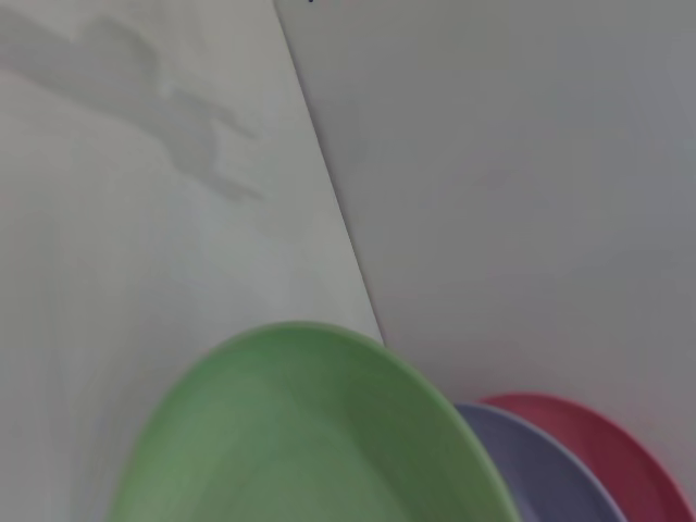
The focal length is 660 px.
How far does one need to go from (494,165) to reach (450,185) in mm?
41

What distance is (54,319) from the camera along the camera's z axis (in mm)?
329

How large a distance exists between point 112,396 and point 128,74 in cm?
22.7

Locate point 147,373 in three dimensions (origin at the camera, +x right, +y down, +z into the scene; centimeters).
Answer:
(-11.2, 6.0, 35.8)

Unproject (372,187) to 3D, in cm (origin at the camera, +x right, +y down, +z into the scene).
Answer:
(1.5, -6.8, 59.2)

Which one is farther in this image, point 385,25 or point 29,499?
point 385,25

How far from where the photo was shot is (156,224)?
408 millimetres

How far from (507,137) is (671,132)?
0.117 meters

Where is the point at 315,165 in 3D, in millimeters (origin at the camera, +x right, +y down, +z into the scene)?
(-36, -88, 596)

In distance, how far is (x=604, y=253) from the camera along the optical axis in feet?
1.520

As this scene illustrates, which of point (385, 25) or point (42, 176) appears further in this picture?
point (385, 25)

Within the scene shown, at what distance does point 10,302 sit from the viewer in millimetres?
315

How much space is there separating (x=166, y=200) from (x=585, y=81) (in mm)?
301

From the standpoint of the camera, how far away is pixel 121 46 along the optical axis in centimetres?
45.6

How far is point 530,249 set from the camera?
1.633 ft

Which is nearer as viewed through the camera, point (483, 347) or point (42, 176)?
point (42, 176)

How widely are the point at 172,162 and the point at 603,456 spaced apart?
349 mm

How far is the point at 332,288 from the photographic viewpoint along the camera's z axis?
1.751 ft

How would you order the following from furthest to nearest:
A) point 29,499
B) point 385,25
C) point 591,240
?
point 385,25, point 591,240, point 29,499

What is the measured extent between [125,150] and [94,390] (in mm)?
160

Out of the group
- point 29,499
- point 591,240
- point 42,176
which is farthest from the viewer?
point 591,240

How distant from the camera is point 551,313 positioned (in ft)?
1.600

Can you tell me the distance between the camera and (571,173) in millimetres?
477
